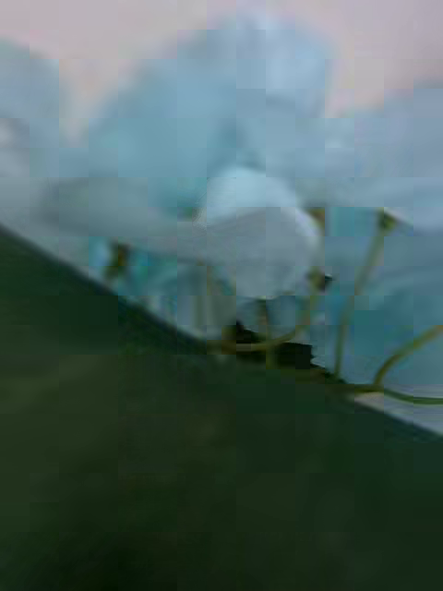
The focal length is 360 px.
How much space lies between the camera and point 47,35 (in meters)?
0.169

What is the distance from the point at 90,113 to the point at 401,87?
0.165 meters

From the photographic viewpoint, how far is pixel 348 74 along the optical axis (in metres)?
0.182

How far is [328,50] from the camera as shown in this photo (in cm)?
18.4

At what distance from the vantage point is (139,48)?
172 mm

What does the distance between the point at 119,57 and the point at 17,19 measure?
1.98 inches

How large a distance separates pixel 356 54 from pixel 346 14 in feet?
0.083

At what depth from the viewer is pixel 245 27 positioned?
182mm

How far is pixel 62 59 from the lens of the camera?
167 mm

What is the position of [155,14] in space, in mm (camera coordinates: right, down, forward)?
(-32, -140, 178)

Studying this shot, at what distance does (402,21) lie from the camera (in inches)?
7.61

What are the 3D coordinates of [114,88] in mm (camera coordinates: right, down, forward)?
(-49, -97, 167)

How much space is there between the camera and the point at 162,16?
0.584 feet

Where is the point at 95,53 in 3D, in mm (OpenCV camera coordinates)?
(-59, -115, 169)

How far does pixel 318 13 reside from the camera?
18.9 centimetres

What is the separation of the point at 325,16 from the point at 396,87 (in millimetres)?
54
